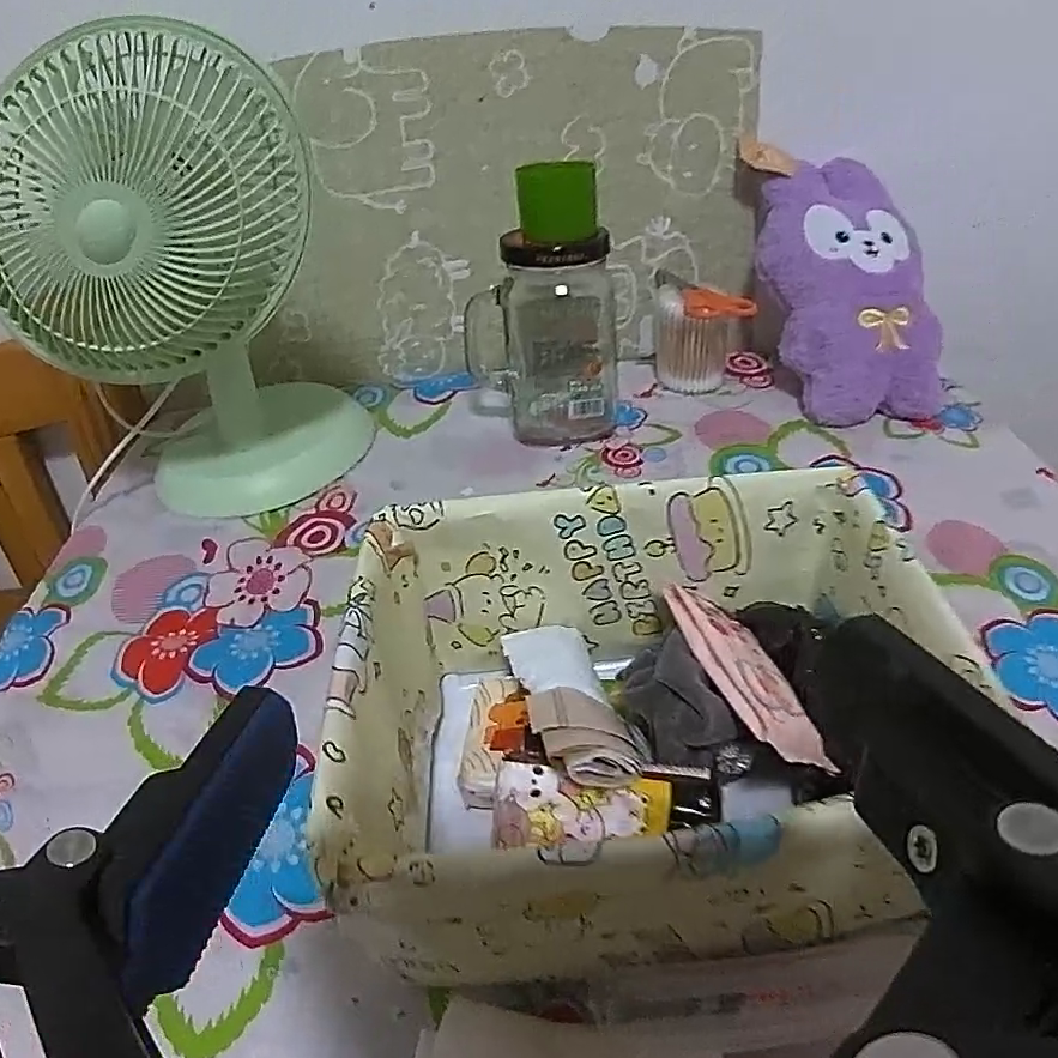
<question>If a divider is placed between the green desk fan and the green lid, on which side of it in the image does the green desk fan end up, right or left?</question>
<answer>Left</answer>
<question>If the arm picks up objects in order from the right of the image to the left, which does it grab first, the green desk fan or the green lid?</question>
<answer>The green lid</answer>
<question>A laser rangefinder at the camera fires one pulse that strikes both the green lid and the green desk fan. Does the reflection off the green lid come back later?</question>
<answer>Yes</answer>
